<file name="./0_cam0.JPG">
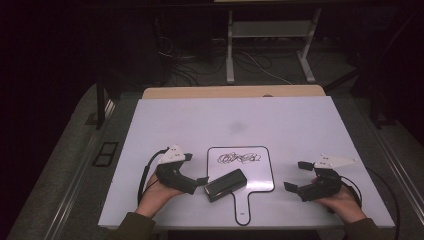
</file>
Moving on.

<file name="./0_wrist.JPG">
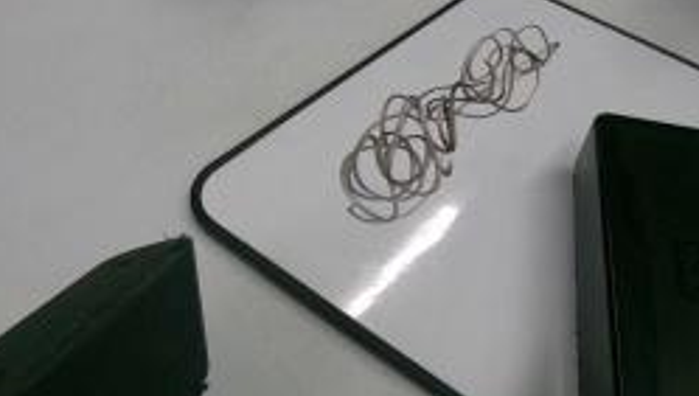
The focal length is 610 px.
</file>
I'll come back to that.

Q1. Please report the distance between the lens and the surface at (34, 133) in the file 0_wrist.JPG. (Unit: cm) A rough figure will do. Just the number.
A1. 23

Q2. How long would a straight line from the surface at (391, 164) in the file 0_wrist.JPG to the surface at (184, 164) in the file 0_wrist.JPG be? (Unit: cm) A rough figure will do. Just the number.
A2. 7

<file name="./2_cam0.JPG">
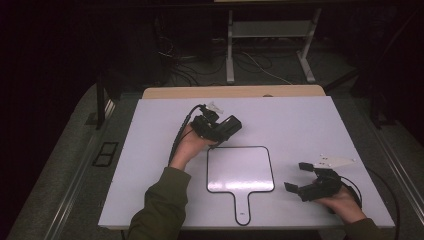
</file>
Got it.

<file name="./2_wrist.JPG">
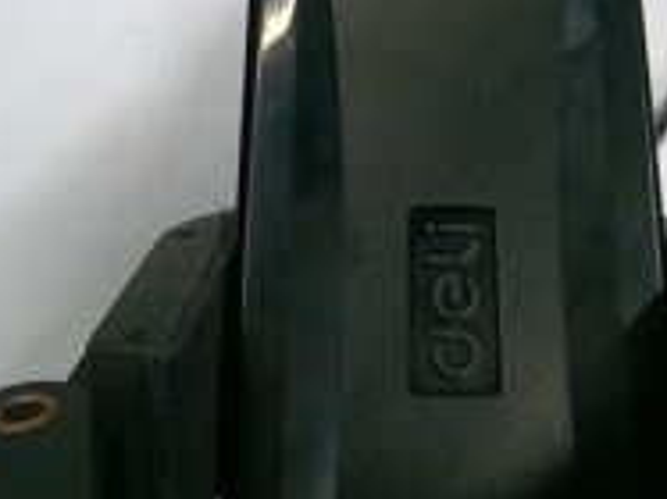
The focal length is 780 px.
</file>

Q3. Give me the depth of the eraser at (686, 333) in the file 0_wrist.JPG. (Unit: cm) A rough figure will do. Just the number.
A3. 14

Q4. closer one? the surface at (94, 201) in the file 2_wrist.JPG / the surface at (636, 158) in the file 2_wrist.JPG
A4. surface at (636, 158) in the file 2_wrist.JPG

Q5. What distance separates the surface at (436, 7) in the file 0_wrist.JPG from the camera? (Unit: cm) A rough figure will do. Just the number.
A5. 29

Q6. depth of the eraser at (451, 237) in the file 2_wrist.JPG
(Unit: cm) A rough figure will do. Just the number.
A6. 8

